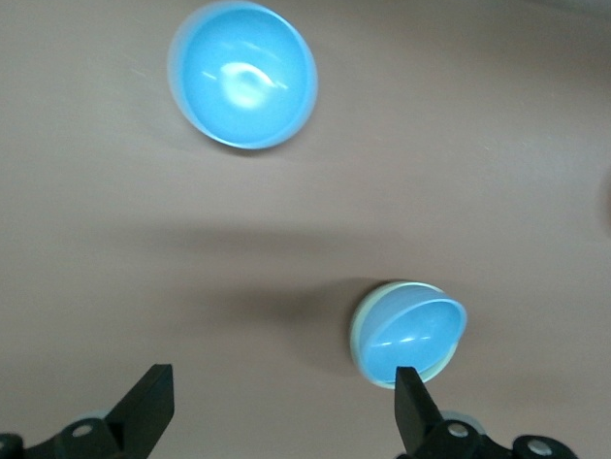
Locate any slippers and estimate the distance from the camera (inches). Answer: not visible
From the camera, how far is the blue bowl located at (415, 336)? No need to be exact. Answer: 18 in
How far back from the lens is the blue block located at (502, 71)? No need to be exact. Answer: not in view
